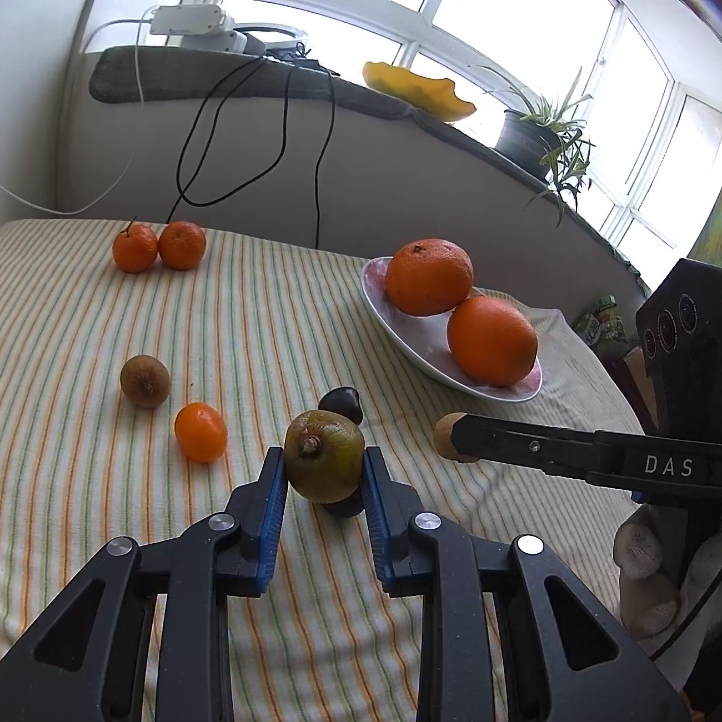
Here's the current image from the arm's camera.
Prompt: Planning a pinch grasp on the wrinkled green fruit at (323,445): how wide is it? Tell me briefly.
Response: Maybe 25 millimeters.

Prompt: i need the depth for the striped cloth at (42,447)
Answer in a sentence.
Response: It's 116 millimeters away.

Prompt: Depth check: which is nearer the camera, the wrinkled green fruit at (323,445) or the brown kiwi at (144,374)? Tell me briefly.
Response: Should be the wrinkled green fruit.

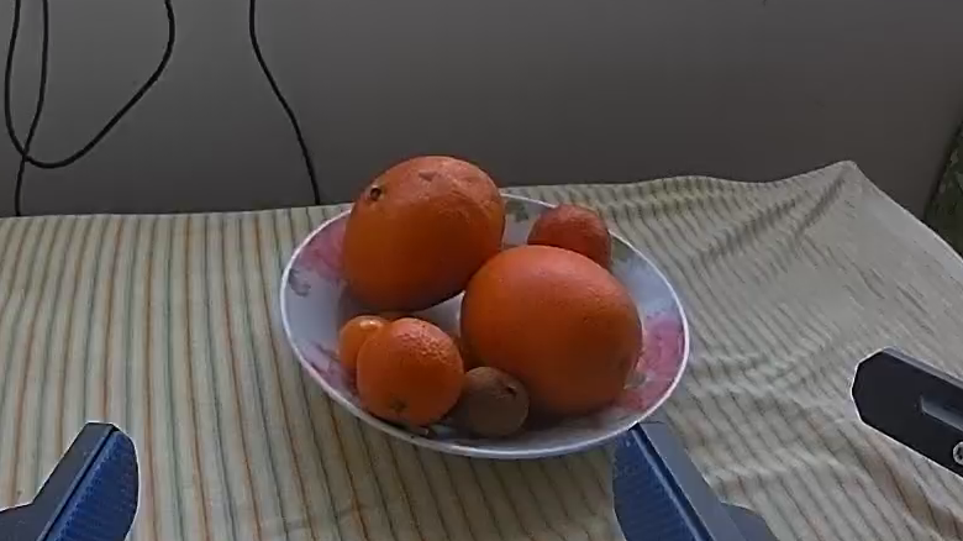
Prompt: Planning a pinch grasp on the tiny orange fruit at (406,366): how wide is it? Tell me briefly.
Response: Maybe 36 millimeters.

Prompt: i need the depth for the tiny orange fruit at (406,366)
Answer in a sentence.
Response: It's 250 millimeters away.

